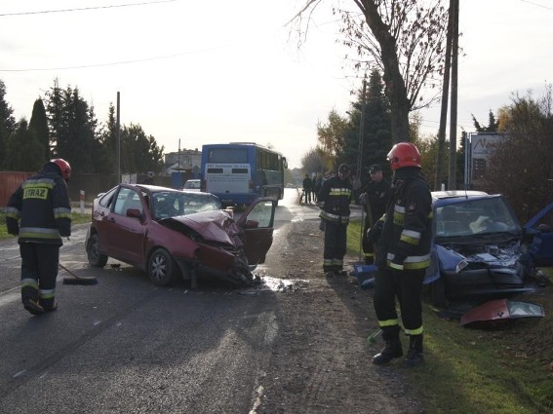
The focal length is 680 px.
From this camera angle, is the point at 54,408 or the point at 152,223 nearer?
the point at 54,408

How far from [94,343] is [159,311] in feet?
5.80

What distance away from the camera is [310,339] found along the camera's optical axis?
22.9 ft

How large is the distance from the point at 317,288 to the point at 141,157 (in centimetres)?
6039

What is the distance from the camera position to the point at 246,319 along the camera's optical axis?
7.92 m

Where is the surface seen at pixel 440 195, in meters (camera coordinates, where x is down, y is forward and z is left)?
(-0.18, 10.48, -2.53)

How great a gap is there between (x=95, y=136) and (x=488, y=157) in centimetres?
3648

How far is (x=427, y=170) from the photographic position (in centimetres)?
4890

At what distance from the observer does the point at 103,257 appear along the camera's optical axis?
11887 mm

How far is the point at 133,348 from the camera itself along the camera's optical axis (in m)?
6.41

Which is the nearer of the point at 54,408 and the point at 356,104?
the point at 54,408

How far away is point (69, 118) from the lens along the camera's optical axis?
1903 inches

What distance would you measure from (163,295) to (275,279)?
2.42 metres

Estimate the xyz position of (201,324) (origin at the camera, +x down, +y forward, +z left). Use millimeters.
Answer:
(1316, 7588, 837)

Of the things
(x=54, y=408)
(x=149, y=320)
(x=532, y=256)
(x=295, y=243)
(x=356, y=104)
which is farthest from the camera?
(x=356, y=104)

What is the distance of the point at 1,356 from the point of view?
600cm

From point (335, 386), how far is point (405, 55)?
11.9 metres

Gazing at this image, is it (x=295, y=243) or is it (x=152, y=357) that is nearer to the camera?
(x=152, y=357)

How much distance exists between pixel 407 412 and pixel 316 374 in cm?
108

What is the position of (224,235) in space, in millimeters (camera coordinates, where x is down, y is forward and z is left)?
(417, 10021, 761)

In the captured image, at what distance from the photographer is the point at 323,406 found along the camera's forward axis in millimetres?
4904

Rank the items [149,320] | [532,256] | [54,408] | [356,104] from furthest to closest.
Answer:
[356,104]
[532,256]
[149,320]
[54,408]

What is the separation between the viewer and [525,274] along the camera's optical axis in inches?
356
